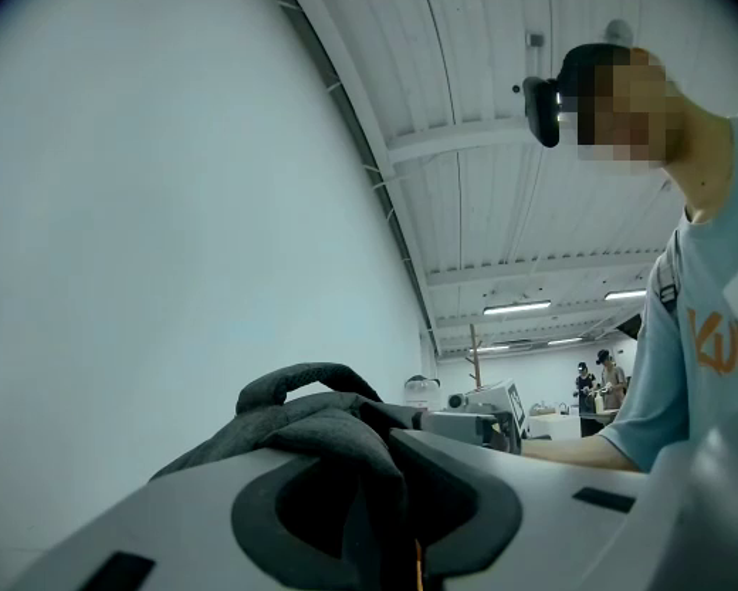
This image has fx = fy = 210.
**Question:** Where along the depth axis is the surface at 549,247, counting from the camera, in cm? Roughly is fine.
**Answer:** Depth: 242 centimeters.

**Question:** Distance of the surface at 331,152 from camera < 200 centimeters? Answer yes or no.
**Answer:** Yes.

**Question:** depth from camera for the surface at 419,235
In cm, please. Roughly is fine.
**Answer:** I'd estimate 250 centimeters.

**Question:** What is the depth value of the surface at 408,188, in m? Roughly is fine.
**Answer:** 1.93 meters.

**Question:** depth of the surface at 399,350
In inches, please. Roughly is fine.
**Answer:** The depth is 68 inches.

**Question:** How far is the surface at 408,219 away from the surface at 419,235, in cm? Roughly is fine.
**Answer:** Around 55 centimeters, point to point.

